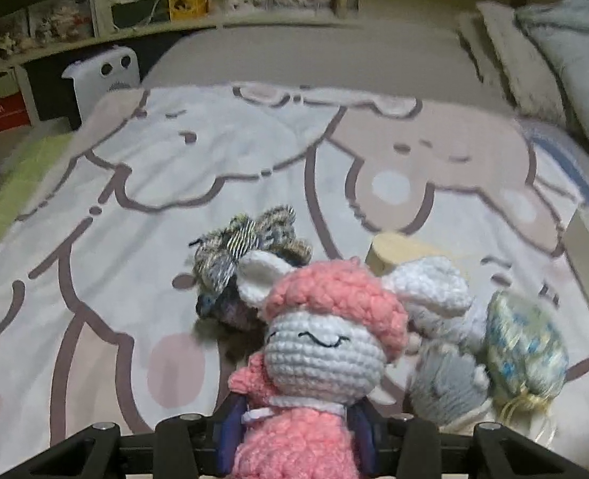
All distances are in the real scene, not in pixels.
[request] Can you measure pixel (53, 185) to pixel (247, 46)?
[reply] I'd say 0.598 m.
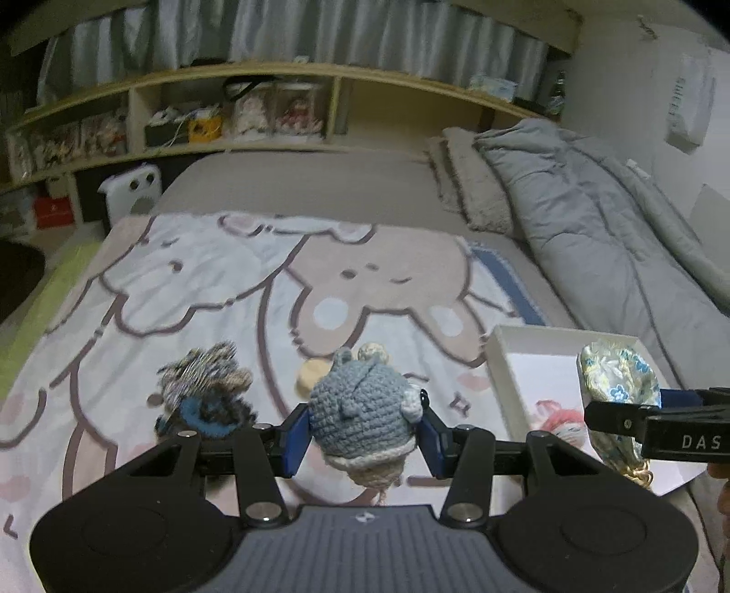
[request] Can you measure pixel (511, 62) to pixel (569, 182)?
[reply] I'd say 0.853 m.
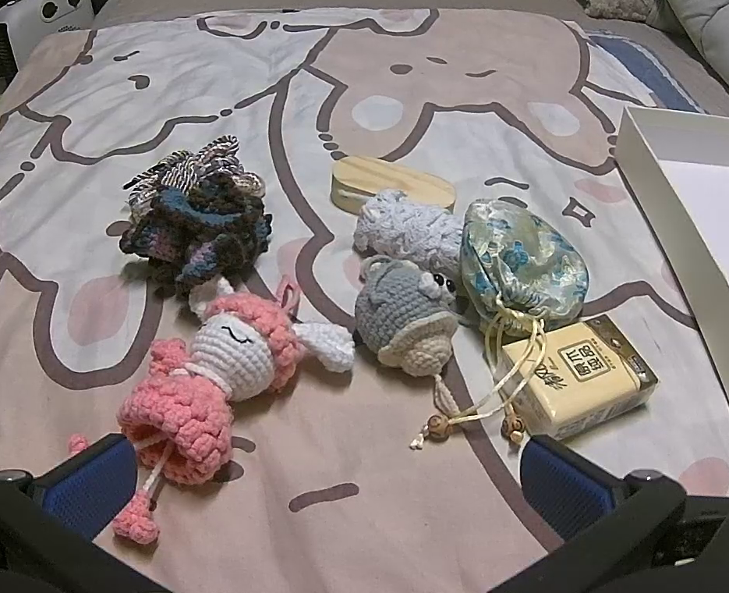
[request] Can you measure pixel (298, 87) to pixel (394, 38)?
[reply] I'd say 0.158 m.
